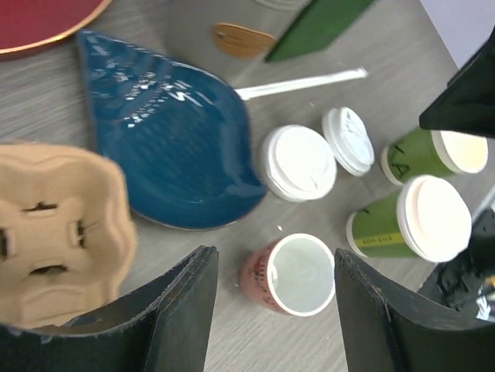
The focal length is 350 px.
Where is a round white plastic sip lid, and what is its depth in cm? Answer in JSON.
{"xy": [345, 133], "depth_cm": 41.5}
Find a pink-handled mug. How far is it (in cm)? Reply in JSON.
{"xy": [288, 277], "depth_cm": 35.0}
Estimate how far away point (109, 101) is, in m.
0.303
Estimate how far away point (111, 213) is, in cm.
23.4
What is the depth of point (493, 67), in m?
0.226
